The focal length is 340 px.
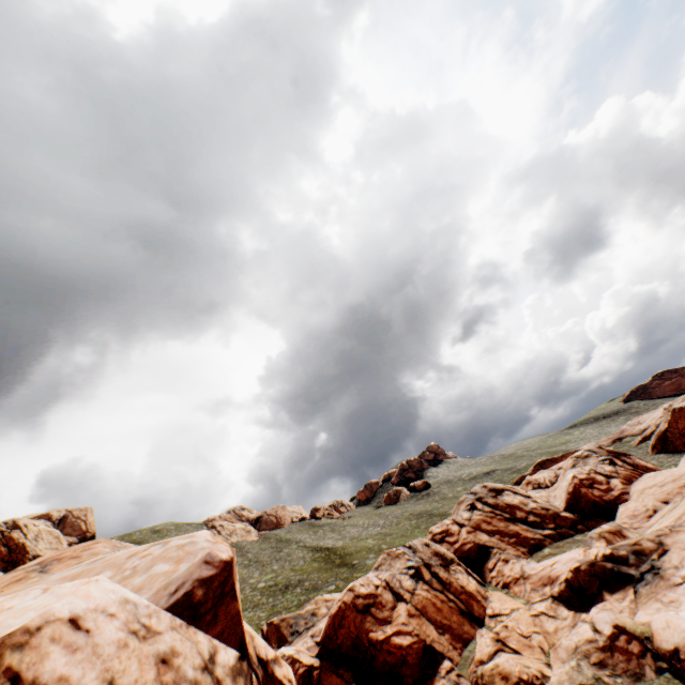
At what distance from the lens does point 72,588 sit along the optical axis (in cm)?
710

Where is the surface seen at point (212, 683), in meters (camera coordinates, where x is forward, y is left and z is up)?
(7.02, 2.67, -6.99)

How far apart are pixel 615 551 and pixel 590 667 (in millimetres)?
9709

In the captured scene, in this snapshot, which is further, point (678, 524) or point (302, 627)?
point (302, 627)

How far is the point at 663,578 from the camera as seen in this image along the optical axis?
2156 centimetres

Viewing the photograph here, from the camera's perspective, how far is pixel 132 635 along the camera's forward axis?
670cm

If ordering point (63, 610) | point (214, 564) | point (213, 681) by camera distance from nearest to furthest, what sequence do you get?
point (63, 610) → point (213, 681) → point (214, 564)

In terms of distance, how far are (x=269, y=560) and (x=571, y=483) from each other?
5085cm

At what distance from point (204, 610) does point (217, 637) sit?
1018mm

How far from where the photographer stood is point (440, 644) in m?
24.4

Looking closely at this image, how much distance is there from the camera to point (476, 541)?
37344 mm

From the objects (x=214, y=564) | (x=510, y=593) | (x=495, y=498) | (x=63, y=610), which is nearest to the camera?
(x=63, y=610)

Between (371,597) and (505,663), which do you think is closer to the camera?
(505,663)

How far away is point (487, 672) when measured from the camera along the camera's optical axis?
20.8 metres

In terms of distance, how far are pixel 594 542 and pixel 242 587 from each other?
4830 cm

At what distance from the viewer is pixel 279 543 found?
229 ft

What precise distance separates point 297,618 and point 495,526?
23.2 metres

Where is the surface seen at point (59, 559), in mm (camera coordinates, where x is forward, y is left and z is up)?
(16641, 13755, -10530)

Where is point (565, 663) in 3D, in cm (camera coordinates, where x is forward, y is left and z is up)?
(1966, -1281, -1840)

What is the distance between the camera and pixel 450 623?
26156mm

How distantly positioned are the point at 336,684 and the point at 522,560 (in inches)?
802

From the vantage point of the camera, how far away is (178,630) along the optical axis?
7.61m

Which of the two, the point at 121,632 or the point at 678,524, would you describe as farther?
the point at 678,524
